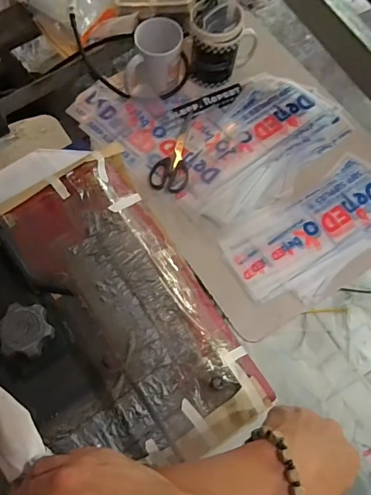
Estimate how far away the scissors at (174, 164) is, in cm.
72.8
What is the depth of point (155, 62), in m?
0.68
